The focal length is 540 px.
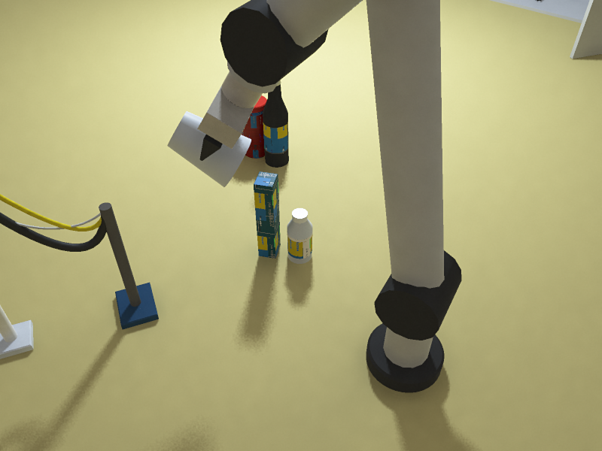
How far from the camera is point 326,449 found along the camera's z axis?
817 mm

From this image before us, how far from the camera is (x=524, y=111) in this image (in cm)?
154.6

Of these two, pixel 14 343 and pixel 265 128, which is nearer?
pixel 14 343

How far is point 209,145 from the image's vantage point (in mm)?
758

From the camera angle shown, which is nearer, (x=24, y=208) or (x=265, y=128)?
(x=24, y=208)

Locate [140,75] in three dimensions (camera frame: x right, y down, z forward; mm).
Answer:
(-506, -473, 1705)

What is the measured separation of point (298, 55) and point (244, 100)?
114 millimetres

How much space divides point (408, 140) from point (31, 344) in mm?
742

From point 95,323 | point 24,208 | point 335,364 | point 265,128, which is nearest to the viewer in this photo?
point 24,208

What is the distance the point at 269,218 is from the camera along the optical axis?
1.040 m

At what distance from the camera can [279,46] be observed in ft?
2.095

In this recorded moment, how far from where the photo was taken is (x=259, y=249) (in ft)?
3.622

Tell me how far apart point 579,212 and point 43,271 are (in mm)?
1162

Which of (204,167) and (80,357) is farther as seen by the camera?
(80,357)

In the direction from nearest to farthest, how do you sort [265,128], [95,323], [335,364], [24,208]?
[24,208]
[335,364]
[95,323]
[265,128]

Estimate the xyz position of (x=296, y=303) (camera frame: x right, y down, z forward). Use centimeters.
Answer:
(-0.8, 14.8, 102.7)

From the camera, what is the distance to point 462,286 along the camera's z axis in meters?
1.059

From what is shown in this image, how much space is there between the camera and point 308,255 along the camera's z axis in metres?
1.098

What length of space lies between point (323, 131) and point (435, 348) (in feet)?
2.441

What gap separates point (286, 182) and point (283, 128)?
127 millimetres

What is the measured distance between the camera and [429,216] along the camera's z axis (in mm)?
684

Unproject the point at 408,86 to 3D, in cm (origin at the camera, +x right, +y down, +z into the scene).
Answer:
(11.5, -14.9, 57.9)

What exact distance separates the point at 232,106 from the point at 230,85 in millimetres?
30
